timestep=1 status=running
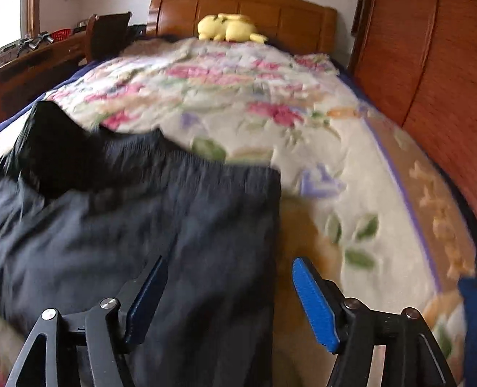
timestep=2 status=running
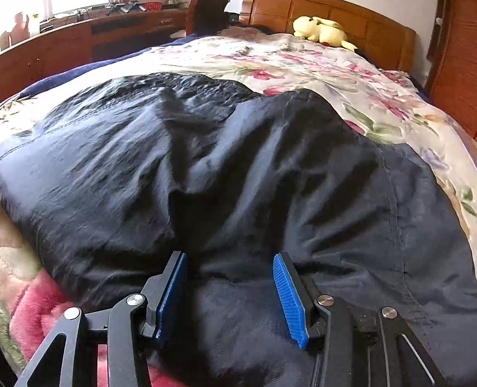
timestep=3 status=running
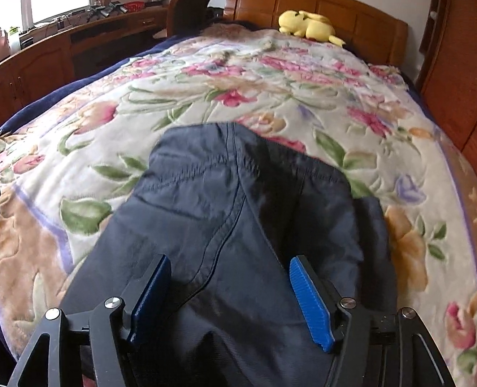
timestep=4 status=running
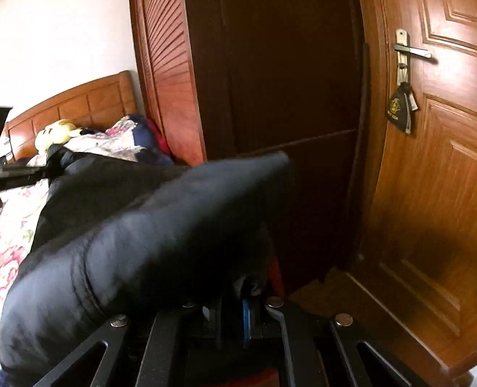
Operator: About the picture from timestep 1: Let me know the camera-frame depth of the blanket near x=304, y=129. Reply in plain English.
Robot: The camera is 47.7 centimeters from the blanket near x=304, y=129.
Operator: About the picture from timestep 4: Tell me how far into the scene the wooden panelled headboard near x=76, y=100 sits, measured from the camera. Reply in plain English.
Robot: Approximately 146.4 centimeters.
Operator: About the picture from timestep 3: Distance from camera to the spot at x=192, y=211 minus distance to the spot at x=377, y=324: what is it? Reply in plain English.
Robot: It's 10.1 centimeters farther away.
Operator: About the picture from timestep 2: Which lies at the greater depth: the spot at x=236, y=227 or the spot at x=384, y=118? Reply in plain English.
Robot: That would be the spot at x=384, y=118.
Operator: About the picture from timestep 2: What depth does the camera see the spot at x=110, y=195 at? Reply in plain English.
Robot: The spot at x=110, y=195 sits about 13.8 centimeters away.
